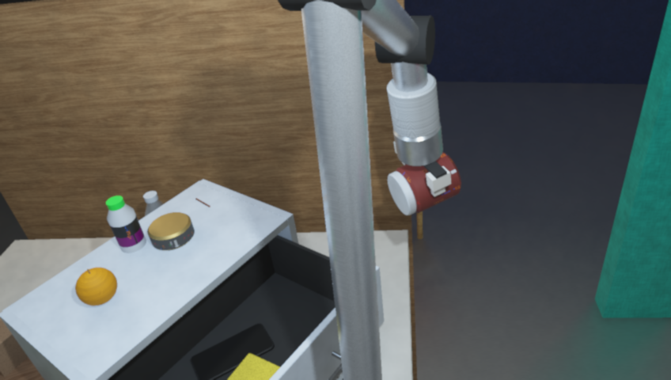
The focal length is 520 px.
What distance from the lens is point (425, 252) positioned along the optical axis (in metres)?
2.526

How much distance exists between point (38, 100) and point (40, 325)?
1.903ft

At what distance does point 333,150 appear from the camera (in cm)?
47.5

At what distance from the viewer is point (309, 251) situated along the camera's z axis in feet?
3.345

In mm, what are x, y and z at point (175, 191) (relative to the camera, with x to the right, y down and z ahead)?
(-409, 3, 1316)

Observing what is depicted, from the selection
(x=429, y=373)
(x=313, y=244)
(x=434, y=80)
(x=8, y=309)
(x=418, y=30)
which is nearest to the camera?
(x=418, y=30)

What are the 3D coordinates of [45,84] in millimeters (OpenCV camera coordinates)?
(-659, -240, 1172)

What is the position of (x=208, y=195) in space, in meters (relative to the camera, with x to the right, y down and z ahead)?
(-0.281, 0.011, 1.142)

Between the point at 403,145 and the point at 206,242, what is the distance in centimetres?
43.9

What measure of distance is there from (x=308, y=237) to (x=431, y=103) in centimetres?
59.4

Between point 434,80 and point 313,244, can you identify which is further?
point 313,244

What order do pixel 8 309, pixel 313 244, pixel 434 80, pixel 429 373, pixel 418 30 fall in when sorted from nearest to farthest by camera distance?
pixel 418 30
pixel 434 80
pixel 8 309
pixel 313 244
pixel 429 373

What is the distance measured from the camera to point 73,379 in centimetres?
77.0

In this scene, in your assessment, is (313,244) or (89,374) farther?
(313,244)

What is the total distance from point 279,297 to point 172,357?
0.241 meters

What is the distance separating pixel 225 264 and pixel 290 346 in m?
0.200

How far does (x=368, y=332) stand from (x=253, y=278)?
541mm

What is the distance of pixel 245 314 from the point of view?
1.057 meters

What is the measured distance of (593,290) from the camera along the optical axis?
2214mm

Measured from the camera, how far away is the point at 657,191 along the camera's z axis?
1725 millimetres

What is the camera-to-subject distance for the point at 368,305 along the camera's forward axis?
576 millimetres

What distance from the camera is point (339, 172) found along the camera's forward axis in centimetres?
48.6
